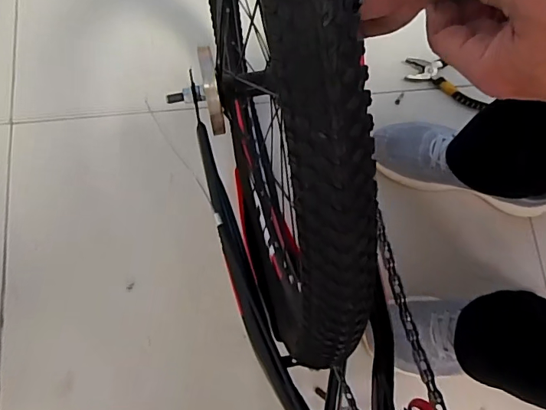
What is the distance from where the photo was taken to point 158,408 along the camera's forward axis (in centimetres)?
69.7

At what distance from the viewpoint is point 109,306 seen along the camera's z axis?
73.5cm

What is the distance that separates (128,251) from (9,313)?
0.617 ft

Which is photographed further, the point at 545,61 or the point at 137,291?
the point at 137,291

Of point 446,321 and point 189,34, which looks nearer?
point 446,321

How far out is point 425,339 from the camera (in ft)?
2.056

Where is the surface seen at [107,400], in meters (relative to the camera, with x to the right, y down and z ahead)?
(-0.241, 0.282, 0.679)

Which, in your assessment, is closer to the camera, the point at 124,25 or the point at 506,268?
the point at 506,268

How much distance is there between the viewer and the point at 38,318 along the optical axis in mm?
678

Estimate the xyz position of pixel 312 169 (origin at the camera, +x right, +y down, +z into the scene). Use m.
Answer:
(0.018, -0.017, 0.204)

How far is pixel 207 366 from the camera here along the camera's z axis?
75.6 cm

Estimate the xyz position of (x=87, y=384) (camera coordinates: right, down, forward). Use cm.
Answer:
(-27.0, 25.9, 67.8)

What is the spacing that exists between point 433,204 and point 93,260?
0.553 metres

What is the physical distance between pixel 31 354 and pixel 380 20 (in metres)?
0.644

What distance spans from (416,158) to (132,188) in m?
0.471

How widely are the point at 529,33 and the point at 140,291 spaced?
2.270ft

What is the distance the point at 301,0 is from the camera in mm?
182

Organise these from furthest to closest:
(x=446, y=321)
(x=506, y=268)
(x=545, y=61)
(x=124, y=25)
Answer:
1. (x=124, y=25)
2. (x=506, y=268)
3. (x=446, y=321)
4. (x=545, y=61)

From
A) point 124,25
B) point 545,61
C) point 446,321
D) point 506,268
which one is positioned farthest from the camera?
point 124,25

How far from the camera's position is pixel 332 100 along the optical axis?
0.628ft

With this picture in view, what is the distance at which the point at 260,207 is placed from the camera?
2.011ft

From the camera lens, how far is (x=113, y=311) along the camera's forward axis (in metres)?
0.737

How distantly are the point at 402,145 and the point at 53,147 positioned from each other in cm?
54.5
